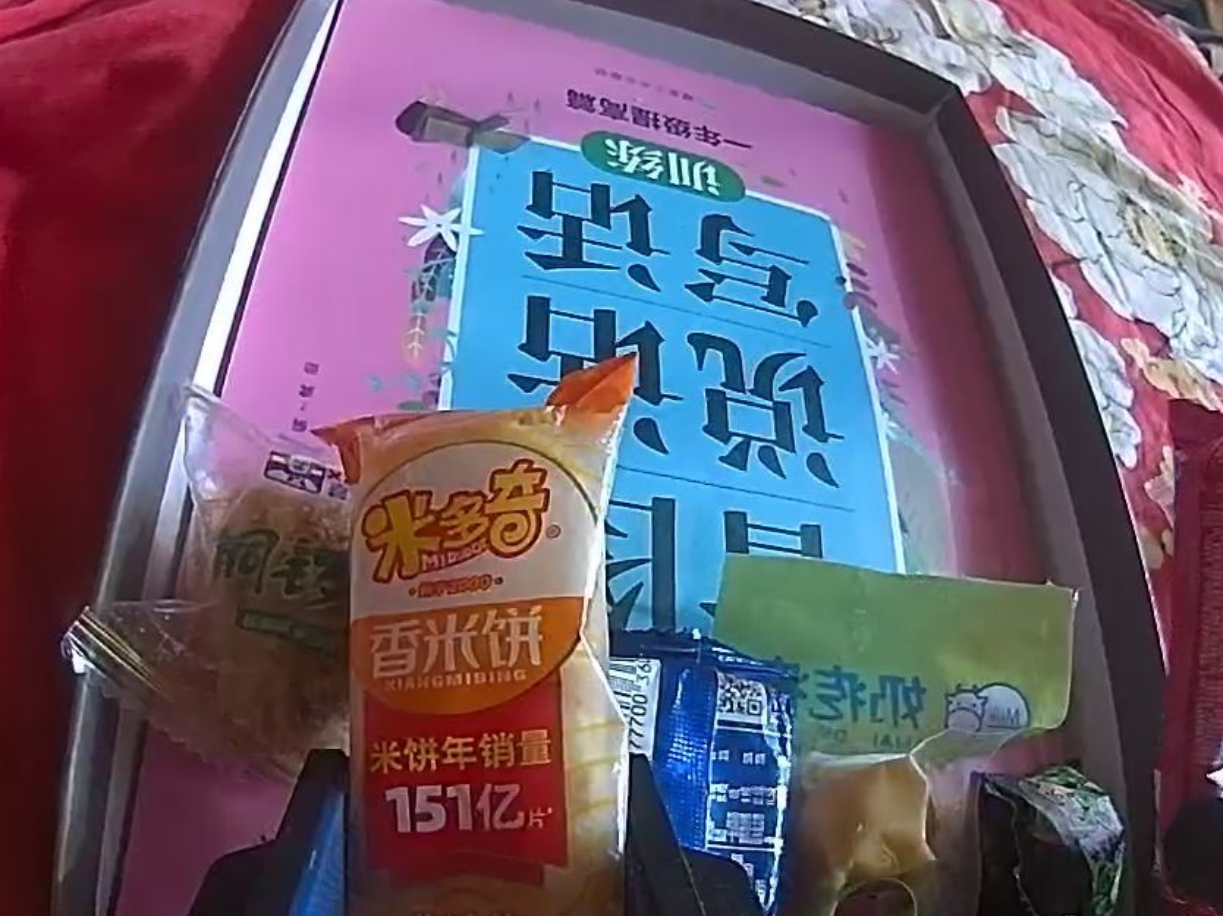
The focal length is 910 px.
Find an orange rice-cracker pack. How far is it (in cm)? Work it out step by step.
Position in the image: (484, 715)
Opposite edges: (352, 738), (625, 735)
Size in the image = √((625 − 352)² + (738 − 735)²) = 273 px
Physical size ≈ 3.3 cm
Depth = focal length × physical size ÷ size in the image = 910 × 3.3 ÷ 273 = 11.0 cm
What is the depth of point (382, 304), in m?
0.203
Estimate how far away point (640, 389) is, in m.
0.206
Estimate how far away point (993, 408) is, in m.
0.233
